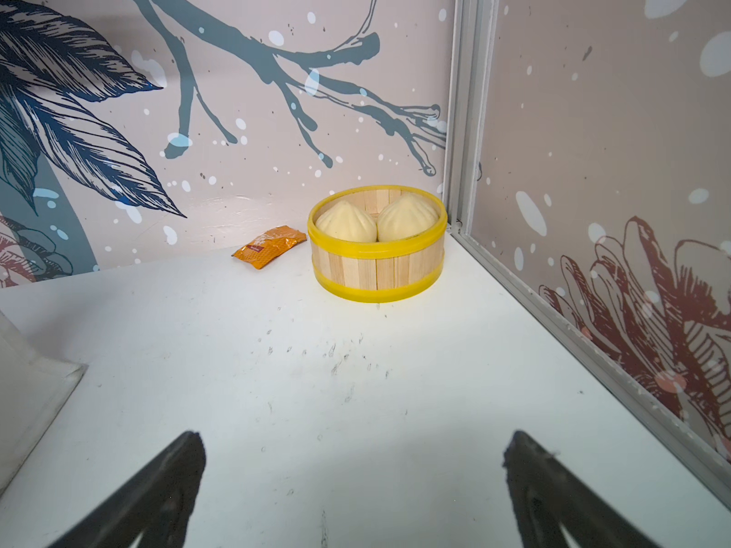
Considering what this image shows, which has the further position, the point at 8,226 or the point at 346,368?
the point at 8,226

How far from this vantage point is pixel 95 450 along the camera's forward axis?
0.216 metres

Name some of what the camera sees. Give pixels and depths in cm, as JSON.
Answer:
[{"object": "orange sachet", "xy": [269, 245], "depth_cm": 42.6}, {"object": "yellow-rimmed steamer basket", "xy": [378, 265], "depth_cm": 31.5}]

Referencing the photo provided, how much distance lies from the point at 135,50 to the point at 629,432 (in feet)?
2.028

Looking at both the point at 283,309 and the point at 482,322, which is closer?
the point at 482,322

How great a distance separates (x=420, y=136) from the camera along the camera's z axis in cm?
51.8

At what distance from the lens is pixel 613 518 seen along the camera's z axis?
0.064 metres

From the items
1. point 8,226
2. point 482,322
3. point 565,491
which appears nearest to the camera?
point 565,491

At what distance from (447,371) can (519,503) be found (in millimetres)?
174

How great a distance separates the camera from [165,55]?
1.267 ft

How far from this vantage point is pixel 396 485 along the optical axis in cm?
19.4

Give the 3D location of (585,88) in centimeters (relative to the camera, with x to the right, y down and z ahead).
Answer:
(21.6, -17.0, 31.3)

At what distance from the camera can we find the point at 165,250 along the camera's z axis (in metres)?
0.481

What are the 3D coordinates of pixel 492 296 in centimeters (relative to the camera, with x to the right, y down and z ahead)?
(13.4, 2.2, 33.3)

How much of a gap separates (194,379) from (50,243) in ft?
1.286

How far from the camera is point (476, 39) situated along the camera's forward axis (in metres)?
0.424

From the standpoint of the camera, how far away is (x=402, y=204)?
1.219 ft

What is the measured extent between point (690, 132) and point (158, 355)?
47.9 centimetres
